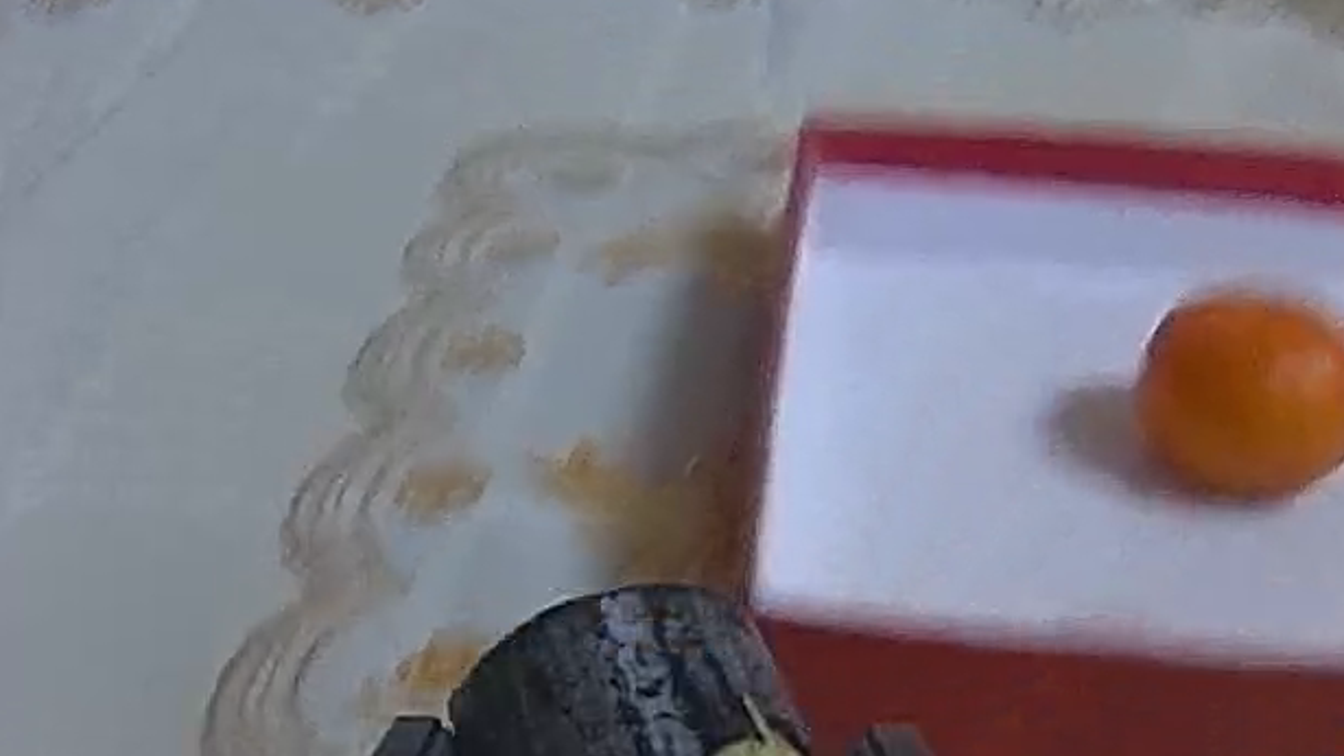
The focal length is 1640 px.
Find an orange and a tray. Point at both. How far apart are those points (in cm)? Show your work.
Orange: pixel (1257, 394), depth ≈ 28.5 cm
Tray: pixel (980, 562), depth ≈ 28.7 cm
Difference across the image ≈ 6.0 cm
Depth difference = 28.7 - 28.5 = 0.2 cm
Total distance = sqrt(difference across the image^2 + depth difference^2) = sqrt(6.0^2 + 0.2^2) = 6.0 cm
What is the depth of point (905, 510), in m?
0.30
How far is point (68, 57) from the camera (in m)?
0.53
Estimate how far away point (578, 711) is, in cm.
13.9
